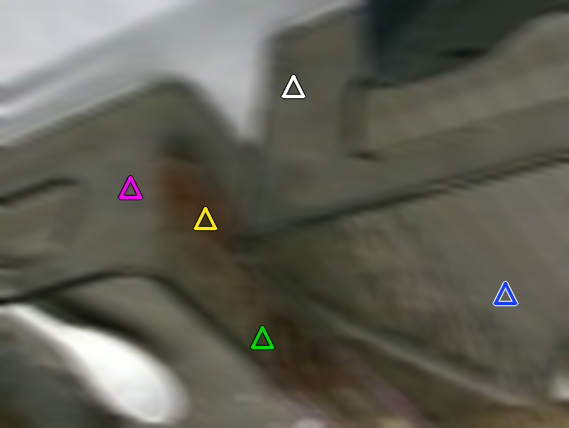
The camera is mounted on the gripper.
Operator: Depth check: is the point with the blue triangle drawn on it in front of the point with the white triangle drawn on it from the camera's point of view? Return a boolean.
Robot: False
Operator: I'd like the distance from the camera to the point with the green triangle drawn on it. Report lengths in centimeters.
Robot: 31 cm
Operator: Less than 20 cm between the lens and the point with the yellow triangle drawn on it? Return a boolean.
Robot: False
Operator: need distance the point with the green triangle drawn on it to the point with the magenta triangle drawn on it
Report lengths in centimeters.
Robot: 6 cm
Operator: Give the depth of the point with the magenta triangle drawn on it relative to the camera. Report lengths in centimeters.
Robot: 29 cm
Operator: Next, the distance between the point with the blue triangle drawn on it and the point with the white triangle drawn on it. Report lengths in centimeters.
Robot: 15 cm
